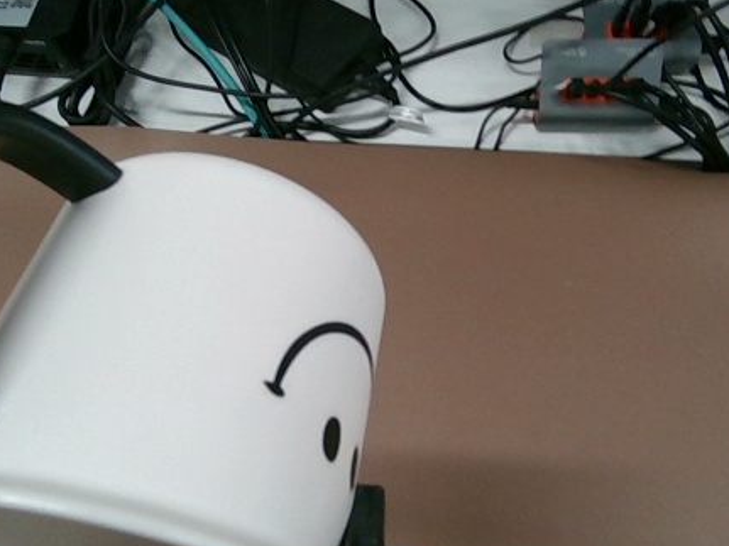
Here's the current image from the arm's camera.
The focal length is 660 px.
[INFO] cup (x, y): (x=166, y=377)
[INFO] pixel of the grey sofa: no grey sofa in this image
